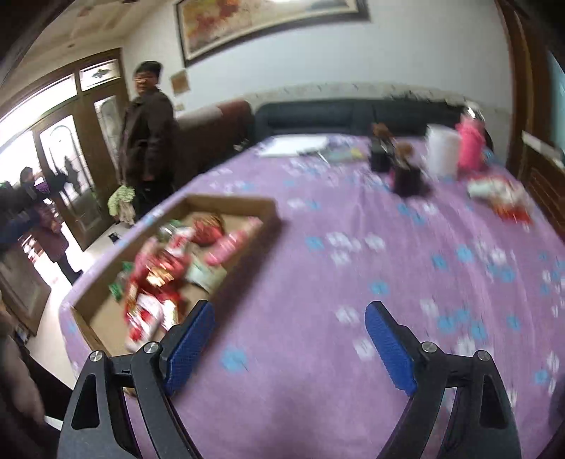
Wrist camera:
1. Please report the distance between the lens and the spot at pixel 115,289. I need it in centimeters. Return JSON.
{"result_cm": 22.9}
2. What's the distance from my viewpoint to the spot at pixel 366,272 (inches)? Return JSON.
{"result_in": 9.0}
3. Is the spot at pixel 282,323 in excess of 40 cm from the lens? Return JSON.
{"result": false}
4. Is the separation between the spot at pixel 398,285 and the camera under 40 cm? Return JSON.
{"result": true}
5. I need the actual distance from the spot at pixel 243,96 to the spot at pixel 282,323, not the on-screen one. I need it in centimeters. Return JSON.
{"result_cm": 211.8}
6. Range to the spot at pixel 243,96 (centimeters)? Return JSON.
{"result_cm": 168.1}
